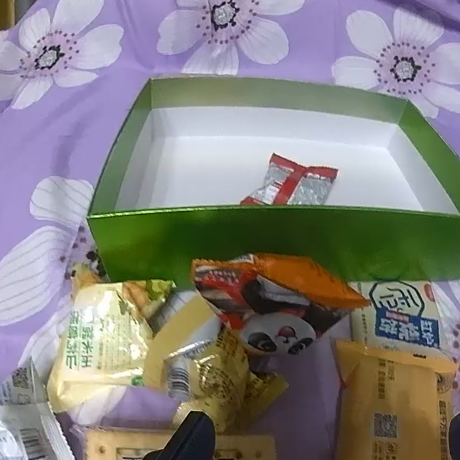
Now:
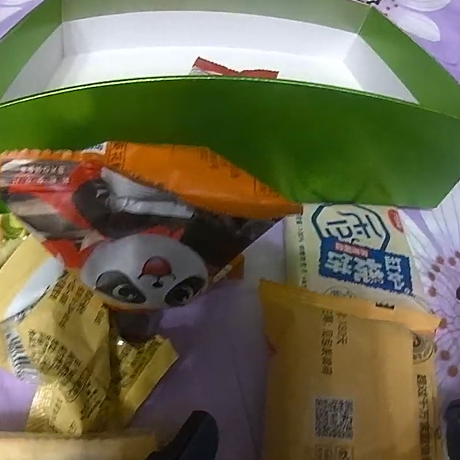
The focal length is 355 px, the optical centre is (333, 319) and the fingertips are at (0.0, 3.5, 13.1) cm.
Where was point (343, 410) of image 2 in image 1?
[390, 421]
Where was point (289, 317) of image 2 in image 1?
[356, 363]
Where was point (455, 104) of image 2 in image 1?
out of view
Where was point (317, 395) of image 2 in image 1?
[375, 411]
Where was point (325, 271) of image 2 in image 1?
[379, 332]
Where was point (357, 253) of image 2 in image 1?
[401, 319]
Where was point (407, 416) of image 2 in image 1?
[433, 427]
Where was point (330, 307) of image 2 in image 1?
[383, 357]
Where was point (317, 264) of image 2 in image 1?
[374, 327]
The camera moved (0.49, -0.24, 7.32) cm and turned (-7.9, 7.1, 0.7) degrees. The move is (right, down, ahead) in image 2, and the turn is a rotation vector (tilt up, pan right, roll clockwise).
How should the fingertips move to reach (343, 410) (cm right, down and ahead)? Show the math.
Same point in image 1: (390, 421)
Lens distortion: too large to triangulate
Depth by eye ≈ 11.5 cm
Right of the camera = (x − centre x) × depth / focal length = (343 − 333) × 11.5 / 355 = 0.3 cm
Down from the camera = (y − centre y) × depth / focal length = (410 − 319) × 11.5 / 355 = 2.9 cm
Offset = (right, down, depth) − fingertips = (0.3, 2.9, 11.5) − (0.0, 3.5, 13.1) = (0.3, -0.6, -1.6) cm
Between the fingers? yes
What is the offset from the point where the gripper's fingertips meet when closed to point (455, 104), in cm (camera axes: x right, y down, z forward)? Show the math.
Same point in image 1: out of view, so can't triangulate
Depth by eye ≈ 17.7 cm
Right of the camera ≈ 7.4 cm
Down from the camera ≈ -13.0 cm
Offset = (right, down, depth) − fingertips = (7.4, -13.0, 17.7) − (0.0, 3.5, 13.1) = (7.4, -16.5, 4.6) cm
Between the fingers? no
